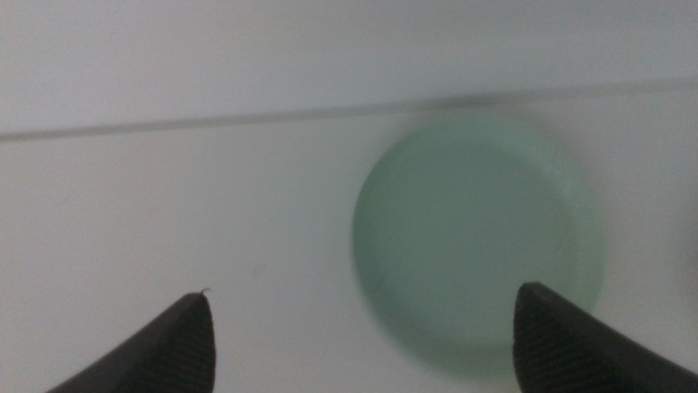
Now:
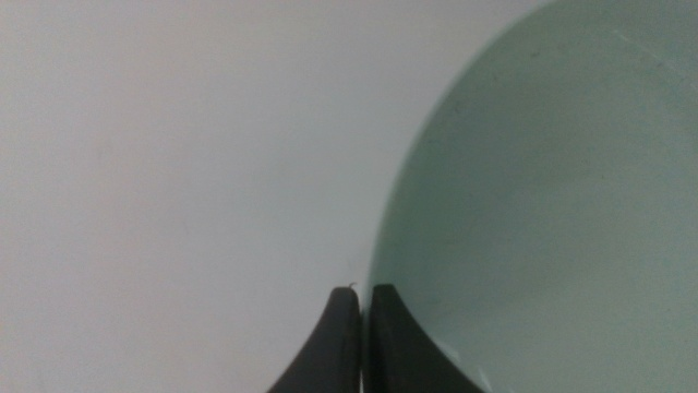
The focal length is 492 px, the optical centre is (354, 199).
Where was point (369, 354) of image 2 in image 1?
on the gripper
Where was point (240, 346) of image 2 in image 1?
out of view
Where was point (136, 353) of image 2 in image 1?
out of view
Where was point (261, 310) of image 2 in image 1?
out of view
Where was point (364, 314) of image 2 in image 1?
on the gripper
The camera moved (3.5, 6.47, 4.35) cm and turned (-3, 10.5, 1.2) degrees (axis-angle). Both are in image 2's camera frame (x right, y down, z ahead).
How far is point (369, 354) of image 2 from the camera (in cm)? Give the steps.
In image 1: it moves with the camera, so can't triangulate
Estimated depth: about 10.9 cm
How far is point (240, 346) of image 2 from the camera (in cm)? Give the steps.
In image 1: out of view, so can't triangulate
Estimated depth: about 30.2 cm
